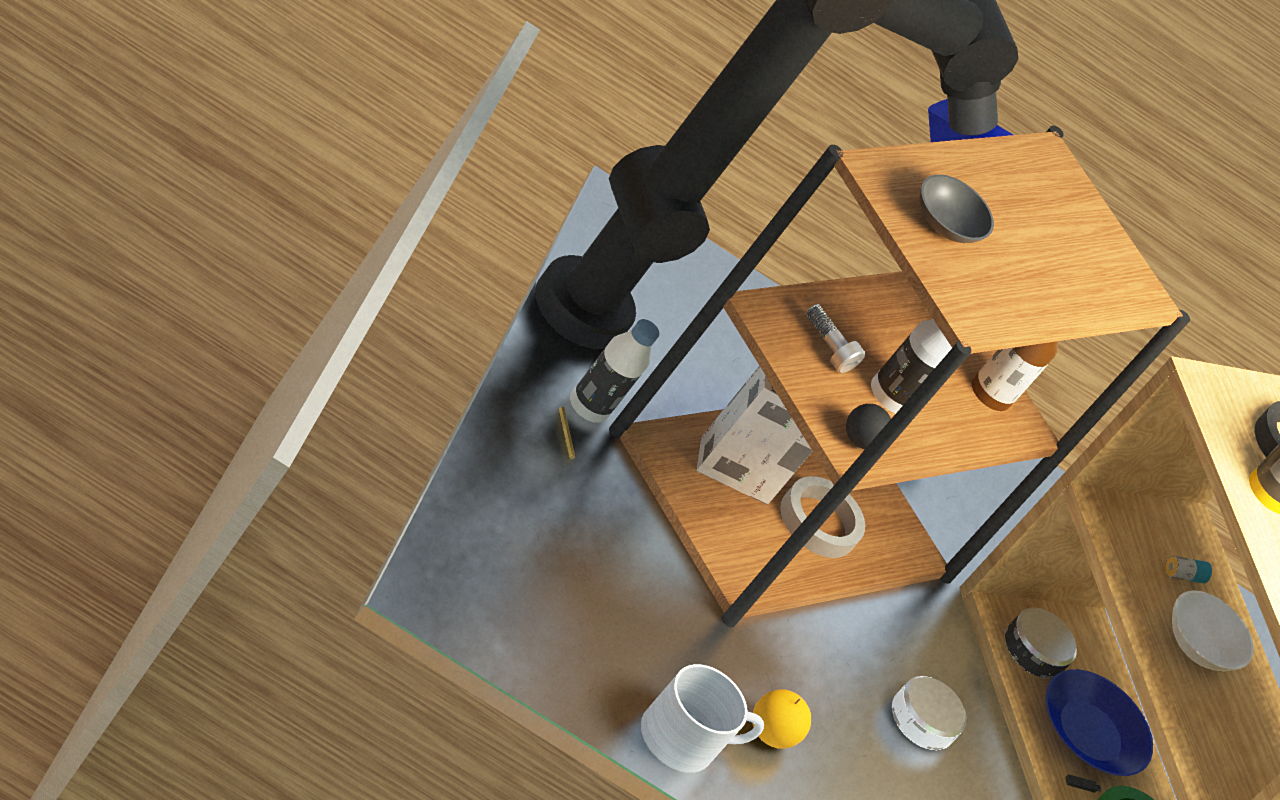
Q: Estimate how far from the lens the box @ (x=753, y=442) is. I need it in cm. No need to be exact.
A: 440 centimetres
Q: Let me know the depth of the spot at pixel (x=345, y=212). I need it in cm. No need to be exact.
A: 546 centimetres
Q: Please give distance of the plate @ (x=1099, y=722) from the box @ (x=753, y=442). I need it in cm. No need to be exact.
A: 54 centimetres
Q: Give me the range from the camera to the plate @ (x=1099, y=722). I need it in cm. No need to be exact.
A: 451 centimetres
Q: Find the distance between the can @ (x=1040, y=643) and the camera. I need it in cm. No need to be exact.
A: 450 centimetres
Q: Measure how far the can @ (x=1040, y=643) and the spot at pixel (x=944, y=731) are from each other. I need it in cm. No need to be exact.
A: 22 centimetres
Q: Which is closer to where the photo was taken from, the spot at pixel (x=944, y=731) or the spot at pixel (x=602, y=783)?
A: the spot at pixel (x=944, y=731)
